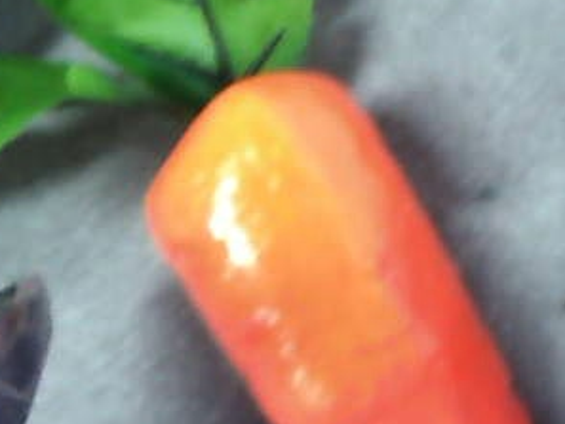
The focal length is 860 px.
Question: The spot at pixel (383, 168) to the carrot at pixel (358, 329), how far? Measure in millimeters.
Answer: 24 mm.

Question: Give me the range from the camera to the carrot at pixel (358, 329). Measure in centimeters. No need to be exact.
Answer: 12 cm.

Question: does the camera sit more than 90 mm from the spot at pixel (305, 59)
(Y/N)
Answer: Y.

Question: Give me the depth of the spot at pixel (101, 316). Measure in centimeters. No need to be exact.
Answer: 16 cm.

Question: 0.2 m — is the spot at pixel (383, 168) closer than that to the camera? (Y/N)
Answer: Y.

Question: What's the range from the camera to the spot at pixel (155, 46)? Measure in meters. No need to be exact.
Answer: 0.14 m.

